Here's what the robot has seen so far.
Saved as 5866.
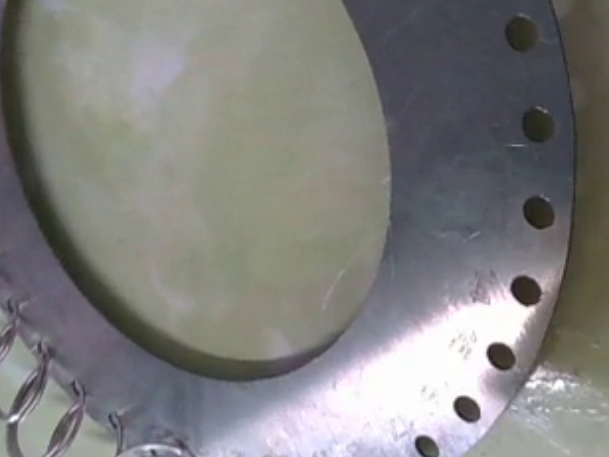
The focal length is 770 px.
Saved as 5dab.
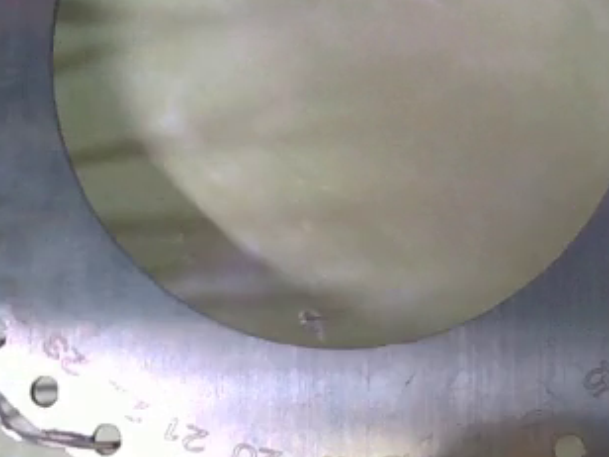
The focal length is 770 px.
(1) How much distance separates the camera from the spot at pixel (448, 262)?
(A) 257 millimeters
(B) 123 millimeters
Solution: B
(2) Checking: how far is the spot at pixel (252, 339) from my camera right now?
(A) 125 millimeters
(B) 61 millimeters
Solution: A
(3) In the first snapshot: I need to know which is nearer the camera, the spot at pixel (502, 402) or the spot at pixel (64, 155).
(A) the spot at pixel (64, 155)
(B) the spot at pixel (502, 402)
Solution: B
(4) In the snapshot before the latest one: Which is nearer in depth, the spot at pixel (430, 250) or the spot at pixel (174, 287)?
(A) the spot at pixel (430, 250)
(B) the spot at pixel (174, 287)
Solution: A
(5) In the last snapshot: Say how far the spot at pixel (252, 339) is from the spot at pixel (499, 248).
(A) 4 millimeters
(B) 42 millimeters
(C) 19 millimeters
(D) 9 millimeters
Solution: B
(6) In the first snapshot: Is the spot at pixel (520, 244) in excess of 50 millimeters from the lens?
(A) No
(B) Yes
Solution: B
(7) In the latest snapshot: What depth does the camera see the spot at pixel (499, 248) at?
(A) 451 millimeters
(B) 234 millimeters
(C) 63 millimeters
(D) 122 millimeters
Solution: D
